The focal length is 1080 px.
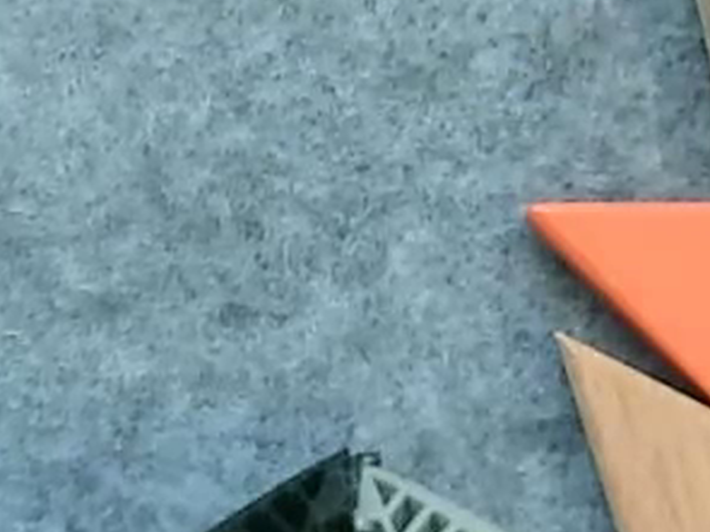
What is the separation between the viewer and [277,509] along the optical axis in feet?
0.385

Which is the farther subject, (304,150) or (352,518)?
(304,150)

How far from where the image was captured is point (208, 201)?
141 millimetres

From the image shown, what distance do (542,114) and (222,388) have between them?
53 mm

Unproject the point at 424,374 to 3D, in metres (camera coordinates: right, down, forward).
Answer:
(0.009, 0.013, 0.133)

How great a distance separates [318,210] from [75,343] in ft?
0.117

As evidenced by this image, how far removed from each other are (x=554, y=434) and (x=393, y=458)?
0.020m

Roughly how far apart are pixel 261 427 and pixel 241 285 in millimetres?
18

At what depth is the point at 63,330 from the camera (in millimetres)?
142

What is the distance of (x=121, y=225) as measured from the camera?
0.467 feet

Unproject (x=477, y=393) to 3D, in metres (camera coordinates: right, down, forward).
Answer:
(0.015, 0.016, 0.132)

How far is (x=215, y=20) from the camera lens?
144 mm

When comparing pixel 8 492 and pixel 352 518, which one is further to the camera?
pixel 8 492

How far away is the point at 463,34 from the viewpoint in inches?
5.42

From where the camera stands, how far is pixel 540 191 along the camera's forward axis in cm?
13.4

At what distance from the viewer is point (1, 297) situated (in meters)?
0.144

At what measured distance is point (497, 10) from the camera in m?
0.137

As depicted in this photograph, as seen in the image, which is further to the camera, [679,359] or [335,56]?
[335,56]

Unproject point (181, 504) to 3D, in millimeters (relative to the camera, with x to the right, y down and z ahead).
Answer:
(-22, 30, 136)

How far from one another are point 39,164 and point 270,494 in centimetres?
5.6
